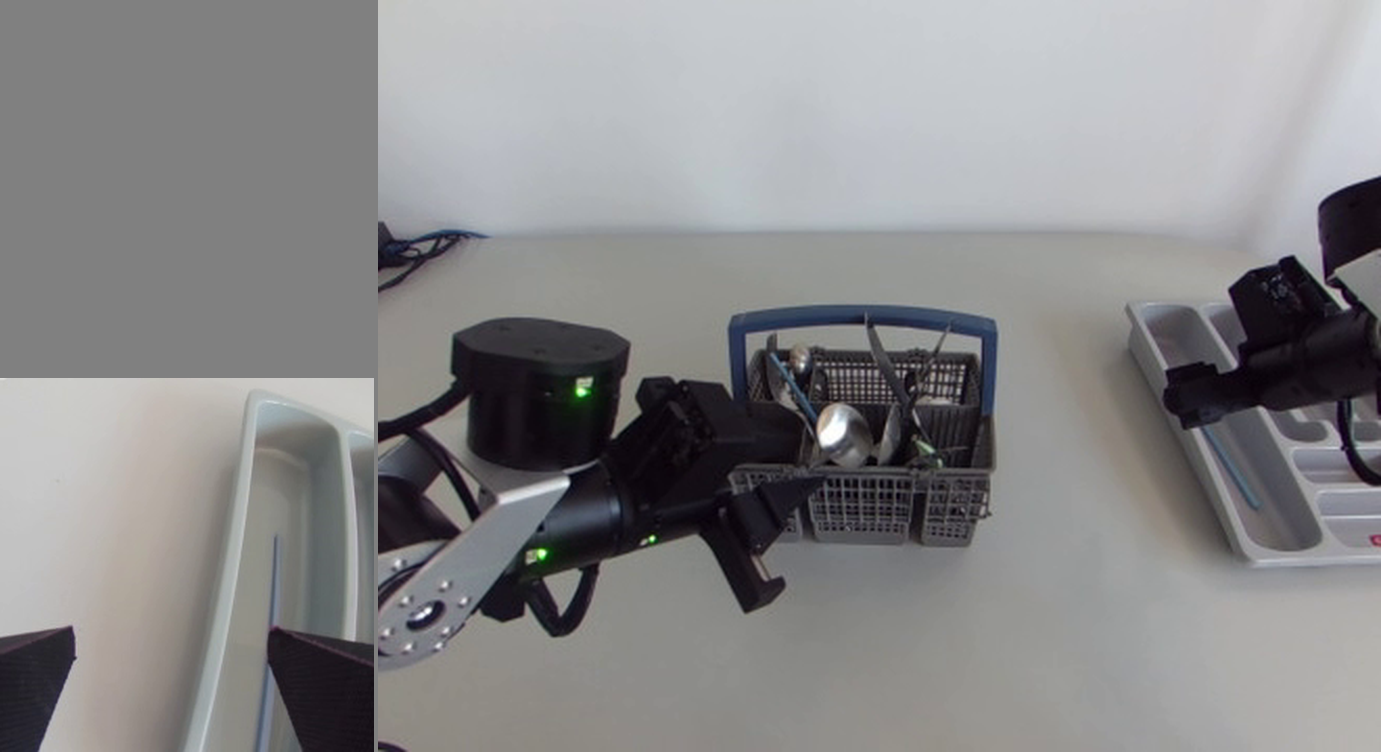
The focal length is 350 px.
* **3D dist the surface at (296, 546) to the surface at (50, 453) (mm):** 225
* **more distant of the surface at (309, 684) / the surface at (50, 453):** surface at (50, 453)
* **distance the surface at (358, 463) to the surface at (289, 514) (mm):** 92
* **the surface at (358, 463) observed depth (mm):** 289
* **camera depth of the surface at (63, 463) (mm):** 272
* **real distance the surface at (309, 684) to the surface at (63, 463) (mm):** 263
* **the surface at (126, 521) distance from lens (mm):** 259
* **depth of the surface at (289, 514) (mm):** 284
